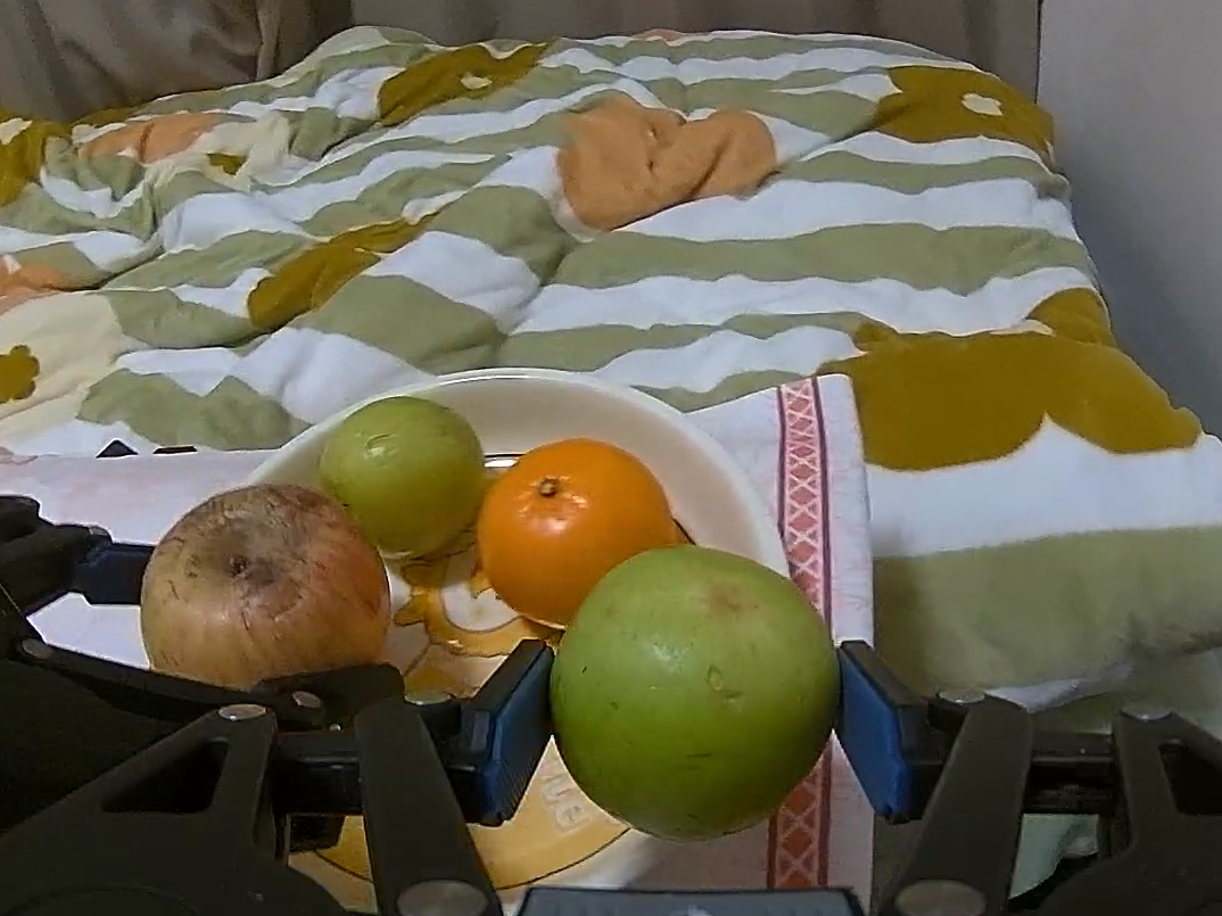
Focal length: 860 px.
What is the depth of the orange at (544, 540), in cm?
25.3
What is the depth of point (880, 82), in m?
0.91
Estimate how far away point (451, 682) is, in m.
0.25
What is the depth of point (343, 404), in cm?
59.5
